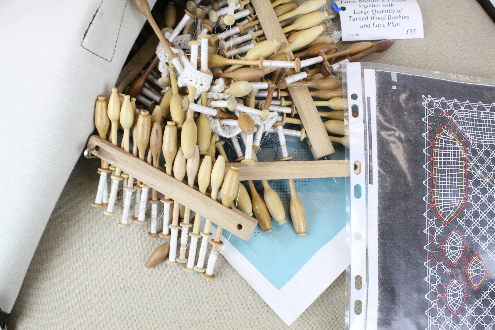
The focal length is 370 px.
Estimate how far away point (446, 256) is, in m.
0.36
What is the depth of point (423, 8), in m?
0.44
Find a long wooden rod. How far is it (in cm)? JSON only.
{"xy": [173, 188], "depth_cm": 31.5}
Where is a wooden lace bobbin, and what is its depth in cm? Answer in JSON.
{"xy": [127, 128], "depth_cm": 32.3}
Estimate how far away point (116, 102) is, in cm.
31.5
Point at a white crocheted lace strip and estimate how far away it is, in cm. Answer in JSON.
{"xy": [187, 72], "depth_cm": 30.9}
